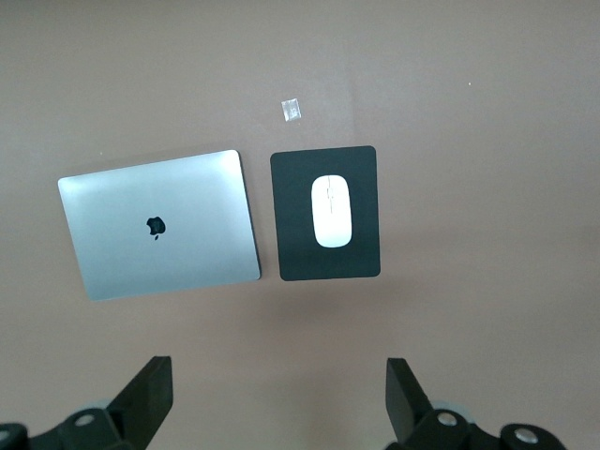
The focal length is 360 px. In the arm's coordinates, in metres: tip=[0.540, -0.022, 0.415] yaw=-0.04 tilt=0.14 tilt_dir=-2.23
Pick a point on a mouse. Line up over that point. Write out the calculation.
Mouse: pixel (330, 196)
Going straight down, the gripper lands at: (317, 216)
Error right in the picture ≈ 0.021 m
Error up in the picture ≈ 0.031 m
Picture right, in the arm's axes = (cos(yaw), sin(yaw)) = (cos(-0.04), sin(-0.04)) = (0.999, -0.040)
Picture up, in the arm's axes = (-sin(yaw), cos(yaw)) = (0.040, 0.999)
Move = error right · picture right + error up · picture up = 0.021 · (0.999, -0.040) + 0.031 · (0.040, 0.999) = (0.022, 0.030) m
Target = tip + move = (0.540, -0.022) + (0.022, 0.030) = (0.562, 0.008) m
Distance to move = √(0.022² + 0.030²) = 0.037 m
Already lined up (within 0.02 m)? 0.037 ≥ 0.02, so no
